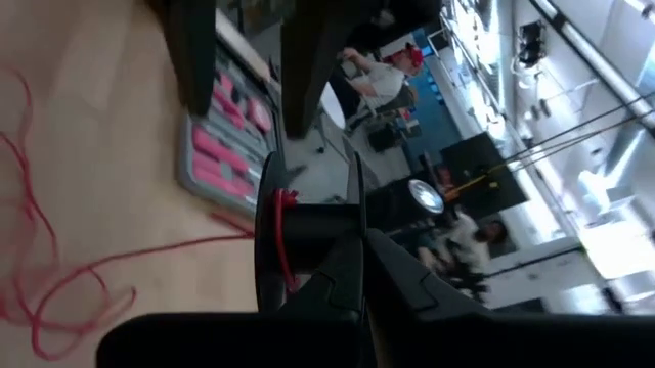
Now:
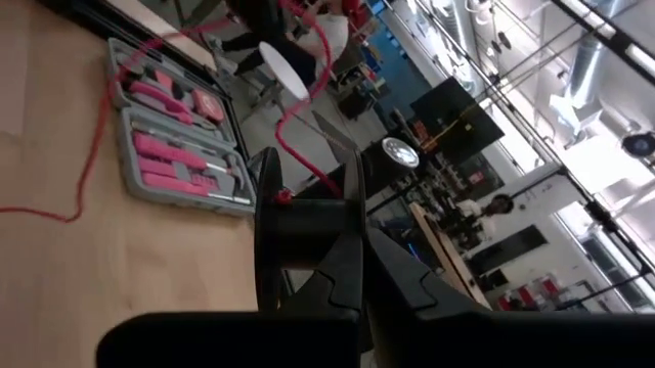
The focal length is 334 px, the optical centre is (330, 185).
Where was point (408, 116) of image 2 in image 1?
[436, 161]
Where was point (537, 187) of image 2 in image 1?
[552, 260]
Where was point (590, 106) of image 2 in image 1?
[620, 190]
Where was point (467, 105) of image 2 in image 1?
[496, 163]
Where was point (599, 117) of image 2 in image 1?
[630, 202]
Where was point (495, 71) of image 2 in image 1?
[529, 135]
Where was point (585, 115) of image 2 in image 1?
[615, 197]
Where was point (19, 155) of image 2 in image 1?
[98, 128]
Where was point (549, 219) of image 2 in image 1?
[558, 296]
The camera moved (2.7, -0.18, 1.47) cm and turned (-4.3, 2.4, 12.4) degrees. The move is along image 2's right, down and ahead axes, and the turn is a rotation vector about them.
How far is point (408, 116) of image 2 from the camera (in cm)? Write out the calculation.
Same point in image 1: (436, 161)
Lens distortion: small
With the camera's turn undone = (436, 161) rotated by (4.3, -2.4, -12.4) degrees = (412, 115)
Disparity in x = 412 - 408 = 4 px, too small to triangulate
Estimated depth: about 285.4 cm
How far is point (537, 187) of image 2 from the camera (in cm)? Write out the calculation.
Same point in image 1: (552, 260)
Lens distortion: small
With the camera's turn undone = (552, 260) rotated by (4.3, -2.4, -12.4) degrees = (538, 187)
Disparity in x = 538 - 537 = 1 px, too small to triangulate
Estimated depth: about 386.4 cm
